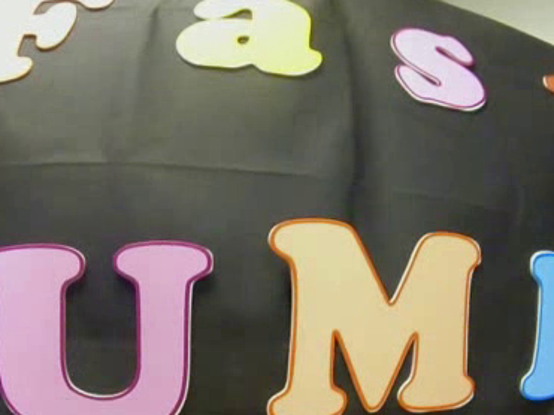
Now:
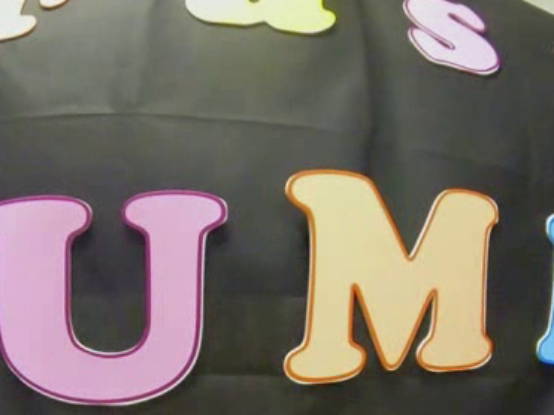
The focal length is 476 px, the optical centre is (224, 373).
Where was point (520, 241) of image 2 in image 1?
[503, 280]
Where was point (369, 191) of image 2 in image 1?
[351, 238]
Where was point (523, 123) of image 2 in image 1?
[508, 159]
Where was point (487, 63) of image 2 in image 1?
[473, 98]
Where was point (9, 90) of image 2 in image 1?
[6, 135]
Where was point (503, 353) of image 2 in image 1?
[486, 391]
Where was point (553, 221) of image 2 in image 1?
[537, 259]
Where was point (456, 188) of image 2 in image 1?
[438, 231]
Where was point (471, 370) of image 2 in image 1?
[453, 410]
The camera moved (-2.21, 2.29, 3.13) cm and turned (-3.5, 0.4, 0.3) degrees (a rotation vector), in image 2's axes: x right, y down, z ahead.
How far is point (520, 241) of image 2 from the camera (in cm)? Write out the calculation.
Same point in image 1: (503, 280)
Lens distortion: too large to triangulate
Depth ≈ 62.3 cm
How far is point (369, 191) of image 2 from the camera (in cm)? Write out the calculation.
Same point in image 1: (351, 238)
Lens distortion: too large to triangulate
Depth ≈ 54.8 cm
